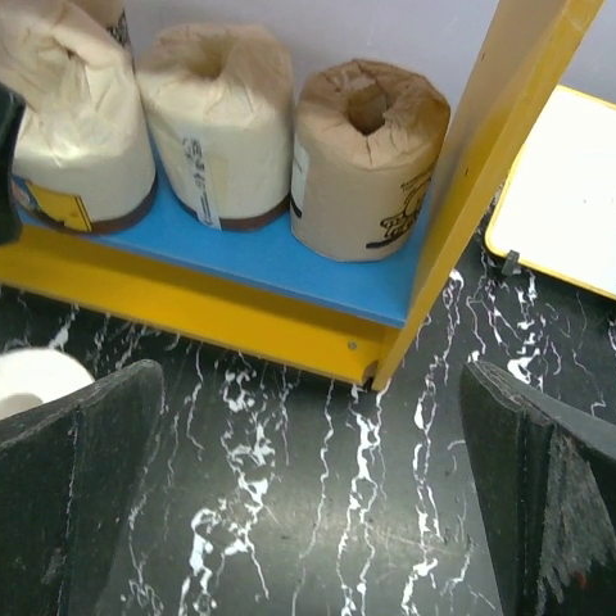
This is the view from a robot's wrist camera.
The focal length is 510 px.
To push the white roll seen at (16, 381) closer to the cream-wrapped roll seen at (371, 118), which way in the camera image should the gripper shove it, left or right?
Answer: right
Should a gripper that must stay clear of the cream paper-wrapped roll seen at (84, 159) avoid moving left from the cream-wrapped roll seen at (371, 118), as seen by the camera?
Answer: yes
If this photo were rotated 180 degrees, which would then sit nearer the top edge, the white roll seen at (16, 381) or the cream paper-wrapped roll seen at (84, 159)?
Answer: the white roll
